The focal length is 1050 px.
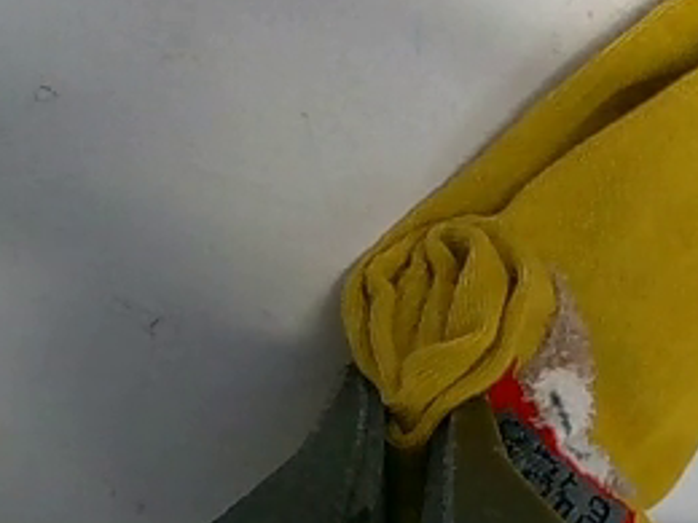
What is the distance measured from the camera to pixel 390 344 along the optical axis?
14.4 centimetres

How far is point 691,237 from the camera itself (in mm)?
175

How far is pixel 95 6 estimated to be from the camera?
12.5 cm

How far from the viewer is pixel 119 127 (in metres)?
0.131

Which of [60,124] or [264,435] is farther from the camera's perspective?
[264,435]

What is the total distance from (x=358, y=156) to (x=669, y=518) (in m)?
0.117

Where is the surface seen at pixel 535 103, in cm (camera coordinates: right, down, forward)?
(2.9, -2.5, 16.1)

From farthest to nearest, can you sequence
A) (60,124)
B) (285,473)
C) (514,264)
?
(514,264) → (60,124) → (285,473)

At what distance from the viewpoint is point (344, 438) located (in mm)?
113

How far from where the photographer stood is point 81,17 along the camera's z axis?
125mm

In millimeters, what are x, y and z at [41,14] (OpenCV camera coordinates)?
(-34, -28, 123)

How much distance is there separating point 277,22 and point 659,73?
0.067 meters

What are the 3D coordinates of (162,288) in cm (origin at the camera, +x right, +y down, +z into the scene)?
(-2.4, 0.4, 14.1)

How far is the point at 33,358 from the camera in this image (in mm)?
136

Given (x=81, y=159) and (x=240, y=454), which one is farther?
(x=240, y=454)

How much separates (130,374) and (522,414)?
0.053m

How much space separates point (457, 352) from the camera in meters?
0.138

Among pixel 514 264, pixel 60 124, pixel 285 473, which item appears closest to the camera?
pixel 285 473

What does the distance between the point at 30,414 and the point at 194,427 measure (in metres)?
0.023

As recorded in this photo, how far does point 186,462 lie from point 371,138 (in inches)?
2.08

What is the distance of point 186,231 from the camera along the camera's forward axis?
0.460 ft

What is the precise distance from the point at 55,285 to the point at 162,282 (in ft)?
0.045
